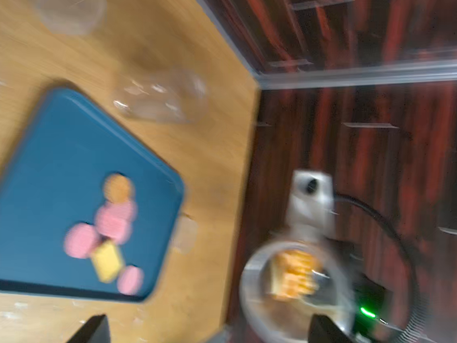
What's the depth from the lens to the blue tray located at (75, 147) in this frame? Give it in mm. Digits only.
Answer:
345
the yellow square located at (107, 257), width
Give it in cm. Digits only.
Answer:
4
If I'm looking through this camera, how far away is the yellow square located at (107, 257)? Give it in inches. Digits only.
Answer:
16
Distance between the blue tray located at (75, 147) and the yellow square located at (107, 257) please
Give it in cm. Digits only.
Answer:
16
